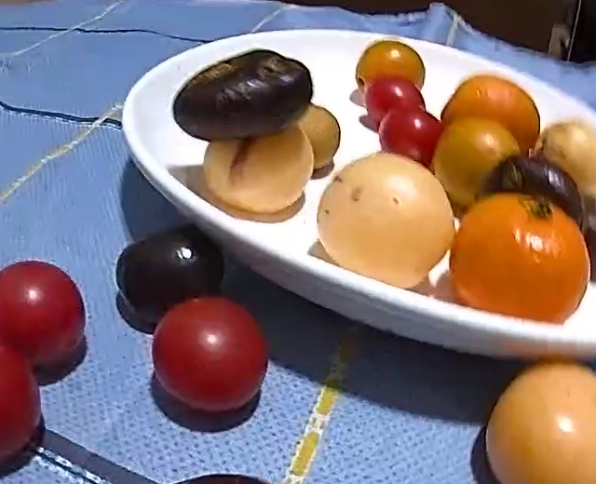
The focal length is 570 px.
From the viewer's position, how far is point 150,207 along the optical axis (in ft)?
0.735

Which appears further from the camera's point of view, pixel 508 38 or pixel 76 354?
pixel 508 38

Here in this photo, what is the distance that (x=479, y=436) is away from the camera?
0.151 meters

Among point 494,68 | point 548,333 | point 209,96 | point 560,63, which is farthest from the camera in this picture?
point 560,63

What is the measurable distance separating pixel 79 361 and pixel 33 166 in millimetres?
131

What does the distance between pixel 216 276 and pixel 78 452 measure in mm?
64

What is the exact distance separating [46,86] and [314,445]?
29.7cm

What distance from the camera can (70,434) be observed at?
135 millimetres

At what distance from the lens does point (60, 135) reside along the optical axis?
0.275 m

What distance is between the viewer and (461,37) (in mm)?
473

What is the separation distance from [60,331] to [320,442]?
0.076 metres

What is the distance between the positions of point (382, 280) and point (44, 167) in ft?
0.550

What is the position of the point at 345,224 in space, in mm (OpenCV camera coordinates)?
(14, -5, 168)

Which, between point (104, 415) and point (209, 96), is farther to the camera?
point (209, 96)

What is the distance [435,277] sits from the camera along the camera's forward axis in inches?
7.47

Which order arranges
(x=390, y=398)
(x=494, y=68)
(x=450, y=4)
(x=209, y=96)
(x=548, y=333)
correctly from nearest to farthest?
(x=548, y=333) → (x=390, y=398) → (x=209, y=96) → (x=494, y=68) → (x=450, y=4)

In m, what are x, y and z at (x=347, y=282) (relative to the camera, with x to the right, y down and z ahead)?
(0.012, 0.010, 0.138)

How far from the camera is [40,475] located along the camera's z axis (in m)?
0.124

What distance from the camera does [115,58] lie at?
38.0cm

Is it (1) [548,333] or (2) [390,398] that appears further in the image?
(2) [390,398]

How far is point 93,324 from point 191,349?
0.164 feet

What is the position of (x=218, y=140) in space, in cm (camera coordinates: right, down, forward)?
(-2.5, -3.4, 18.7)

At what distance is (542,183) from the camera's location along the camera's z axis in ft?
0.600
